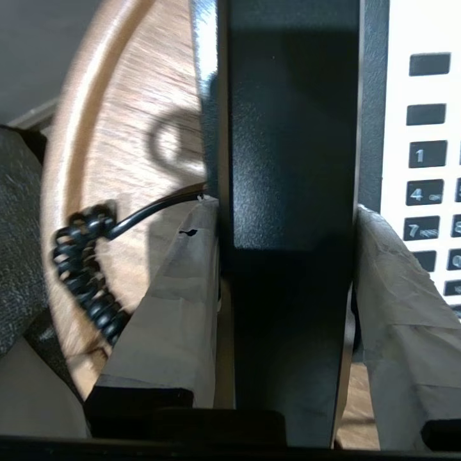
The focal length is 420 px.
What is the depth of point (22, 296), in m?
0.474
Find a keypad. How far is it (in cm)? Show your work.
Pixel: (428, 151)
Edges: (409, 154), (445, 154)
Size in the image = 445 - 409 = 36 px
Real size ~ 1.4 cm
Distance from the camera = focal length * real size / size in the image = 420 * 1.4 / 36 = 16.3 cm
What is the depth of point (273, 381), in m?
0.129
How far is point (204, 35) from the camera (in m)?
0.155
